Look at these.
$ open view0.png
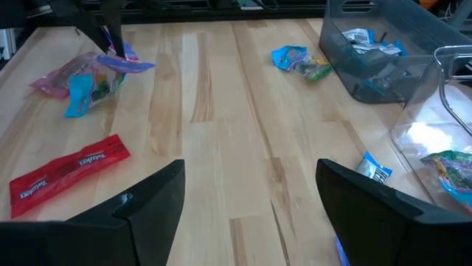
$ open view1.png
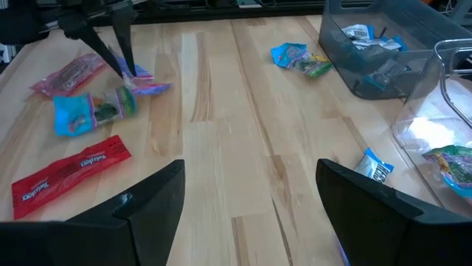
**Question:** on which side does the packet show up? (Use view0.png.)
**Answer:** Left

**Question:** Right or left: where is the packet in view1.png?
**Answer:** Left

